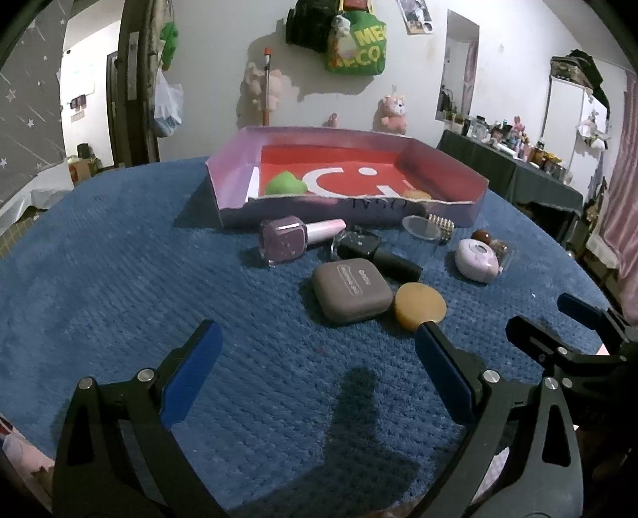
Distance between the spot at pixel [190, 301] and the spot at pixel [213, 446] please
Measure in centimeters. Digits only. 10.3
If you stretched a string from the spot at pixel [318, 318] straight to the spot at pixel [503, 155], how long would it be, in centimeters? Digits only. 140.0
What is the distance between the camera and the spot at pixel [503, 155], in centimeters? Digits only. 95.8
